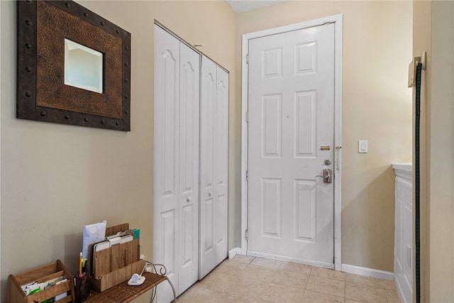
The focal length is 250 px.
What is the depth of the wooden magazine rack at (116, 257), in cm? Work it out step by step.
Endpoints: (115, 225), (115, 285)
Actual span ≈ 26.7 cm
Apparent span = 285 − 225 = 60 px
Distance = focal length × actual span / apparent span = 250 × 26.7 / 60 = 111.2 cm
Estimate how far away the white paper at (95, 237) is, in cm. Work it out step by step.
Endpoints: (89, 224), (87, 258)
Actual span ≈ 14.6 cm
Apparent span = √((89 − 87)² + (258 − 224)²) = 34 px
Distance = focal length × actual span / apparent span = 250 × 14.6 / 34 = 107.4 cm
